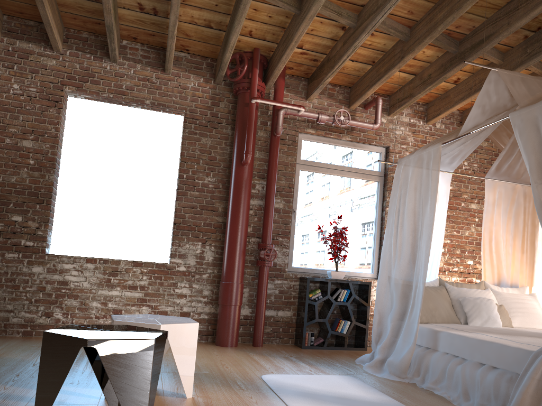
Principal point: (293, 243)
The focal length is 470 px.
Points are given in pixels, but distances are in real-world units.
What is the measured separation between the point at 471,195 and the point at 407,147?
1194 millimetres

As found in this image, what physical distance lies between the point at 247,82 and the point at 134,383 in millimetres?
4038

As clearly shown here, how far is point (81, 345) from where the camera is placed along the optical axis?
2.12 meters

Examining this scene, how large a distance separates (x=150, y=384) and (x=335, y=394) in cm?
158

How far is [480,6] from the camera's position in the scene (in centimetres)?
435

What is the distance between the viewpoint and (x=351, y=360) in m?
4.94

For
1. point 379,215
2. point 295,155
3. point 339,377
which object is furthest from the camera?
point 379,215

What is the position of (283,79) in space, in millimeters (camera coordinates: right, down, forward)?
(-133, -1985, 5632)

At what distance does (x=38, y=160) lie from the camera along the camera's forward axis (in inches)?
197

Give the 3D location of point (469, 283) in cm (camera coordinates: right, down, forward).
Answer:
(248, 56, 658)

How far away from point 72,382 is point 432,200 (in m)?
3.17

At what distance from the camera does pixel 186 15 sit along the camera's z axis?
15.6 feet

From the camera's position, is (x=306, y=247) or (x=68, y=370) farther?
(x=306, y=247)

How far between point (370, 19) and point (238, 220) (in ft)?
8.05

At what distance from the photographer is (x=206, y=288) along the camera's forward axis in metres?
5.47

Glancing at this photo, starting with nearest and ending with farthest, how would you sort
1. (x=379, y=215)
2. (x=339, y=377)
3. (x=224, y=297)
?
(x=339, y=377)
(x=224, y=297)
(x=379, y=215)

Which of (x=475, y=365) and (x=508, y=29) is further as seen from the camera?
(x=508, y=29)

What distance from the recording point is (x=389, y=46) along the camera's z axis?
5104 mm

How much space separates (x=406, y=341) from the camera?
414 centimetres

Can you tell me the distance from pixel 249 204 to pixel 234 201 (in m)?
0.18

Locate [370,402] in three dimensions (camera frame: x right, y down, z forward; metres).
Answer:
(0.54, 1.11, 3.25)

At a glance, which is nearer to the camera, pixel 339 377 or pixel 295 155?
pixel 339 377

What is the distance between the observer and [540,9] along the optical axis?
3920 millimetres
